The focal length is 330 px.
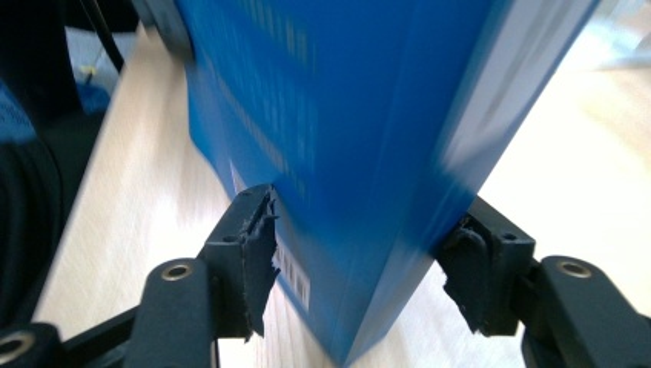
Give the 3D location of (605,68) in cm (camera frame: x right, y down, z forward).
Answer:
(25.2, -10.4, 29.8)

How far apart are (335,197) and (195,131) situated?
0.534 feet

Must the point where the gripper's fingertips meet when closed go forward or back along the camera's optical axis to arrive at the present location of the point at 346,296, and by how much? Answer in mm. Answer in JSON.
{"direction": "back", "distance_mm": 26}

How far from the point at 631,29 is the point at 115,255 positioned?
19.64 inches

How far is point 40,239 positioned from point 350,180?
0.285 meters

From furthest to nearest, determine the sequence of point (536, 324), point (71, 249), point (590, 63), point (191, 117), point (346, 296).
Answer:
point (590, 63) → point (191, 117) → point (71, 249) → point (346, 296) → point (536, 324)

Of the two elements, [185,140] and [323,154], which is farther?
[185,140]

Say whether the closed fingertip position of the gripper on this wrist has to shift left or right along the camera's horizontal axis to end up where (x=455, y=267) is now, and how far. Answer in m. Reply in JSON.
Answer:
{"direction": "right", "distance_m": 0.023}

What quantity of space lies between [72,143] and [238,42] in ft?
0.933

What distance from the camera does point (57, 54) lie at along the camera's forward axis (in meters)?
0.361

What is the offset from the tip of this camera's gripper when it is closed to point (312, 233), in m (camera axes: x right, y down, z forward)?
(-0.012, 0.007, -0.024)

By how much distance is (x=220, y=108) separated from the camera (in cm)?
13.9

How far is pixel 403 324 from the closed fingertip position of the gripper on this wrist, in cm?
7.4

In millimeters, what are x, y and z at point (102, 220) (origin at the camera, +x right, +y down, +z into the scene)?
(-121, 20, 180)

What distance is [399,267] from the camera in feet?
0.247

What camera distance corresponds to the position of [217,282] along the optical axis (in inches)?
2.61

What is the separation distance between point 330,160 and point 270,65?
0.027 m

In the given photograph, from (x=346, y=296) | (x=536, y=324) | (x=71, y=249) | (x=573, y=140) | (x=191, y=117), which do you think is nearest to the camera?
(x=536, y=324)

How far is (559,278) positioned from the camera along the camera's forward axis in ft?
0.197

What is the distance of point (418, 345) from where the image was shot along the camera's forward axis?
0.145 m

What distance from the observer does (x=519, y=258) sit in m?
0.068

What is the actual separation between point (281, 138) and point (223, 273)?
35mm

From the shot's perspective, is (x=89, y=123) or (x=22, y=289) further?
(x=89, y=123)

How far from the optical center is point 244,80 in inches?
3.60

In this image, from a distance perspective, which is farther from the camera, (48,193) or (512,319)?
(48,193)

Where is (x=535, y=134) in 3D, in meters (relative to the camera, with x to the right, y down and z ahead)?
(0.150, -0.035, 0.237)

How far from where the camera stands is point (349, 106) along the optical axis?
0.057 m
